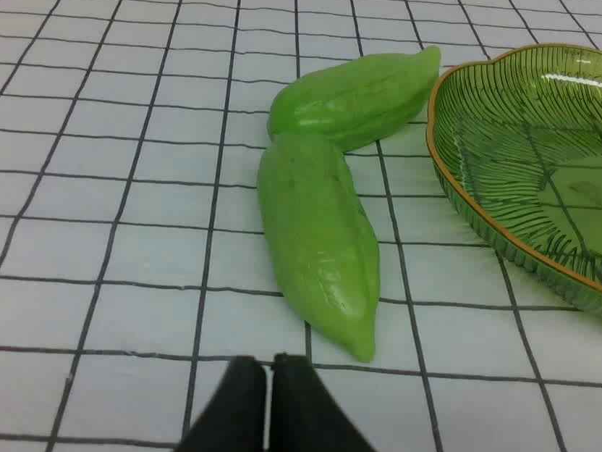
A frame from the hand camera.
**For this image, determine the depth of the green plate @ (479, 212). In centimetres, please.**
Roughly 30.6 centimetres

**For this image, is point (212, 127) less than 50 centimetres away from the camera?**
Yes

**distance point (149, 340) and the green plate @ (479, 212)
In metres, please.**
Roughly 0.159 metres

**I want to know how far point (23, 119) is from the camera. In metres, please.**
Roughly 0.376 metres

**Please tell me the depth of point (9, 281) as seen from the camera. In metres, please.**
Roughly 0.283 metres

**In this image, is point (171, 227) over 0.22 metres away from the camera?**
Yes

